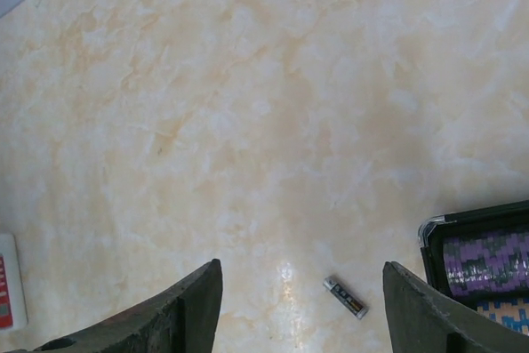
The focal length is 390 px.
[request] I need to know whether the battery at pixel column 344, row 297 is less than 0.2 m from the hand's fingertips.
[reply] yes
